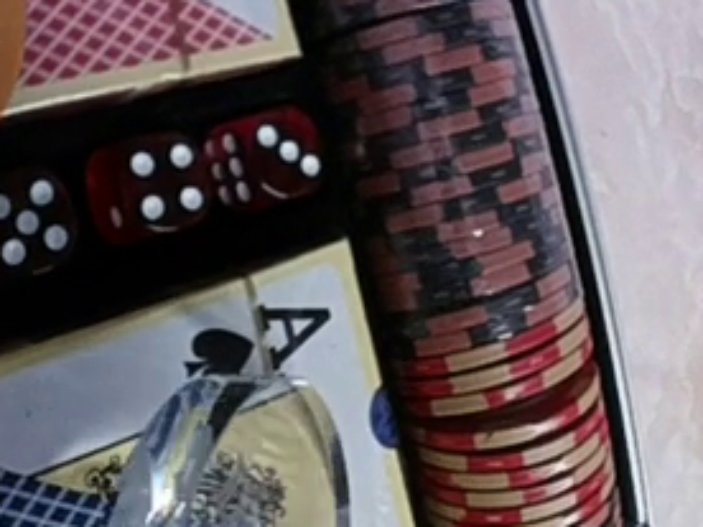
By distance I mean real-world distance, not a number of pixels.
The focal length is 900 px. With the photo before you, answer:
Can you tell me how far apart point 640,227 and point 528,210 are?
0.108m

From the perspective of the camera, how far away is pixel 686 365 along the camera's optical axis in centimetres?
25.9

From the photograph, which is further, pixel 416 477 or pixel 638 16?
pixel 638 16

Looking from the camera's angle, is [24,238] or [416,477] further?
[416,477]

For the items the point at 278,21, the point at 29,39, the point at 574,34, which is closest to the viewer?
the point at 29,39

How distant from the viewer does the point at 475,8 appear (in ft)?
0.483

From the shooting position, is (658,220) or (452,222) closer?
(452,222)

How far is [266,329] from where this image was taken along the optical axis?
141 mm

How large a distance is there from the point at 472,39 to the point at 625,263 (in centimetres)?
11.5

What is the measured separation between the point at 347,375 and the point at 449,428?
0.022 metres

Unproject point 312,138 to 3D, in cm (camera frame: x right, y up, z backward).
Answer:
(-0.7, 2.1, -15.3)

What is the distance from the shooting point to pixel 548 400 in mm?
156

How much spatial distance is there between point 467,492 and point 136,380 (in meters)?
0.065

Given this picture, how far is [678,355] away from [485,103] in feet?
0.467

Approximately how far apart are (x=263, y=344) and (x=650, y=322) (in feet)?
0.480

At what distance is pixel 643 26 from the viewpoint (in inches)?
10.08

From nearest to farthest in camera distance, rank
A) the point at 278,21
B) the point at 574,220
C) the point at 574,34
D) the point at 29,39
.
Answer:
the point at 29,39
the point at 278,21
the point at 574,220
the point at 574,34

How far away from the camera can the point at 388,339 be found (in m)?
0.158

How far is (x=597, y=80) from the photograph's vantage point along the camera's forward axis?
239 mm

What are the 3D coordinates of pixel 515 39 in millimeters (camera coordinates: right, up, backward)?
(30, 39, -155)

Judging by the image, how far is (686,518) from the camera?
10.15 inches

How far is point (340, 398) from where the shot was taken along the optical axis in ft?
0.490

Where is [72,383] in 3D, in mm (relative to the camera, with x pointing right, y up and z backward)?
(-39, -17, -121)
